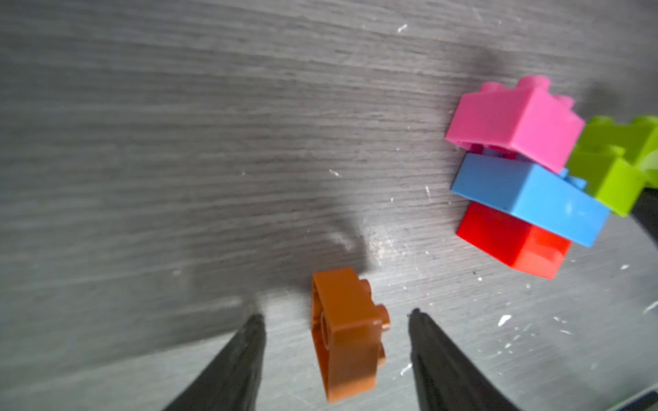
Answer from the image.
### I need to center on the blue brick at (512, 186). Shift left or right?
Right

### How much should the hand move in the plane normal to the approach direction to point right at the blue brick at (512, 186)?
6.8 centimeters to the right, 5.3 centimeters up

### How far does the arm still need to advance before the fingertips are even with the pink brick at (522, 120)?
About 1.8 centimeters

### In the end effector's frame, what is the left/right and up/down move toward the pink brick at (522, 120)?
6.3 centimeters to the right, 7.5 centimeters up

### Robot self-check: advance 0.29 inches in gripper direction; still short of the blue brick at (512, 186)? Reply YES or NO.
YES

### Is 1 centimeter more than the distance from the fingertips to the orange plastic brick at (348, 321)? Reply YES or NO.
NO

